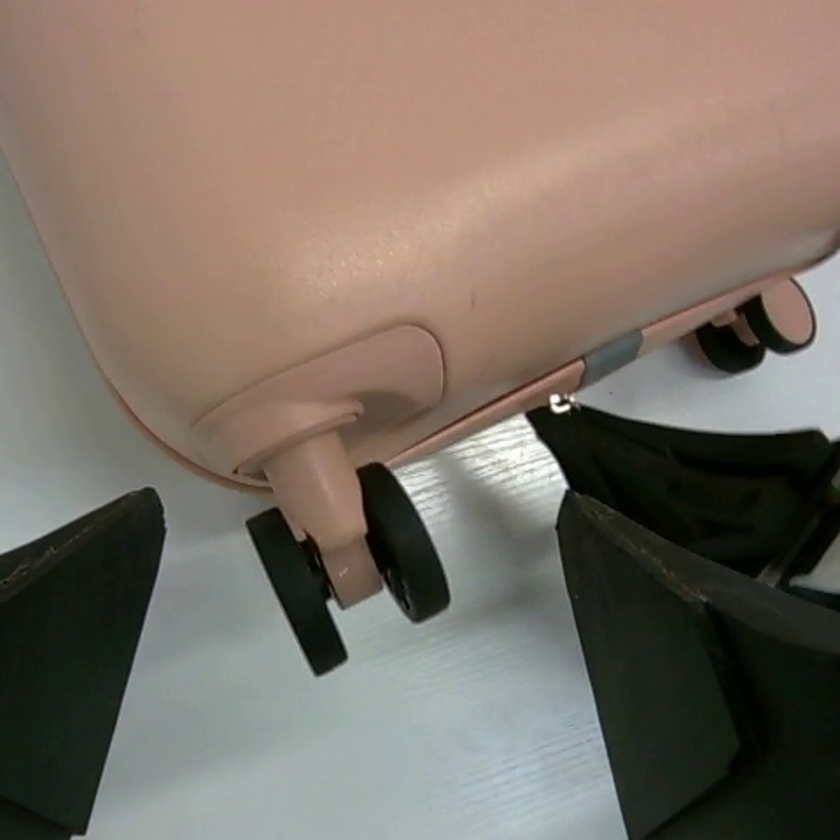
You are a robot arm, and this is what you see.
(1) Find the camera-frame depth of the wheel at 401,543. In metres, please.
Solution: 0.203 metres
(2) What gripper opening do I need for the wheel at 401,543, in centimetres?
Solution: 1.8 centimetres
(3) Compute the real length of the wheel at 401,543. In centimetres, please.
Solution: 5.1 centimetres
